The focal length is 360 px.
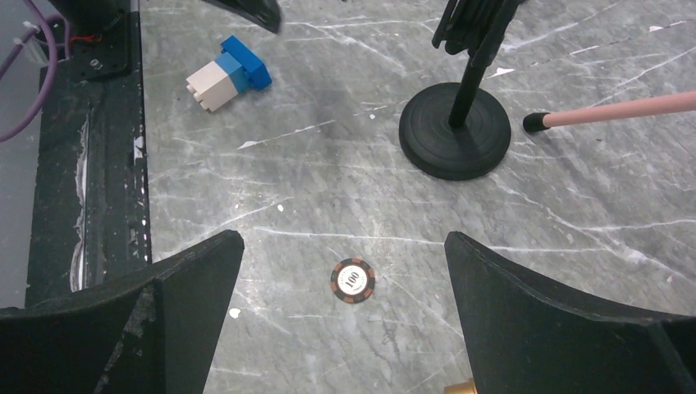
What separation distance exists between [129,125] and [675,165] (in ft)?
1.928

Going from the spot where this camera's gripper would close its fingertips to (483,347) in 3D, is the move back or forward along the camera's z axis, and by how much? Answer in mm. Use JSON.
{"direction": "back", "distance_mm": 42}

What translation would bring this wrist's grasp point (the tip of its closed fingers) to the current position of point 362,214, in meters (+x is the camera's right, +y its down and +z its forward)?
(0.014, 0.000, 0.201)

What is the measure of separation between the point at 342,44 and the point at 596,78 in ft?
0.975

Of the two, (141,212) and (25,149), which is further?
(25,149)

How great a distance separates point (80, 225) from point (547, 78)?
52.8 centimetres

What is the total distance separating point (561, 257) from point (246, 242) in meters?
0.295

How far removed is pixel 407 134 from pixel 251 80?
193mm

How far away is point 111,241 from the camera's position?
1.164 ft

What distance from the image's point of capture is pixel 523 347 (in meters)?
0.081

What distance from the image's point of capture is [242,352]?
0.306 m

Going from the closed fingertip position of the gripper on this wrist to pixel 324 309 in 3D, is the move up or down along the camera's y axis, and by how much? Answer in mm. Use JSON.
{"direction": "down", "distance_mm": 82}

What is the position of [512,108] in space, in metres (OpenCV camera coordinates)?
(0.174, -0.095, 0.389)

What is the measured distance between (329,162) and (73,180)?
0.280 metres

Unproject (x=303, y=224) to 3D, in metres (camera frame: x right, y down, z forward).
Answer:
(-0.050, 0.029, 0.351)

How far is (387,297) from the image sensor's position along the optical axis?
1.039 feet

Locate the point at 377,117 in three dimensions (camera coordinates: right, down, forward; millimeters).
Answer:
(26, -86, 396)

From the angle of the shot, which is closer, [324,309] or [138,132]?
[324,309]

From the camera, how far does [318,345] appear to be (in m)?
0.304

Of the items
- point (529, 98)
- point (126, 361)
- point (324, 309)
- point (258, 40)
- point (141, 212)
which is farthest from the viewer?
point (258, 40)

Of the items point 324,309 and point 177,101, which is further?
point 177,101

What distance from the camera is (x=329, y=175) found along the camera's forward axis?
37.1 cm

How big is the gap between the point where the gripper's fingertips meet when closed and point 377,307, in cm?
18.5

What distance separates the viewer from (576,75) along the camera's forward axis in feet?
1.316

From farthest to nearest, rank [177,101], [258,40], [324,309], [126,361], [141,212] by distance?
1. [258,40]
2. [177,101]
3. [141,212]
4. [324,309]
5. [126,361]

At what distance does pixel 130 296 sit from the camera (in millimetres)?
79

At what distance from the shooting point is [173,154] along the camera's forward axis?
395 mm
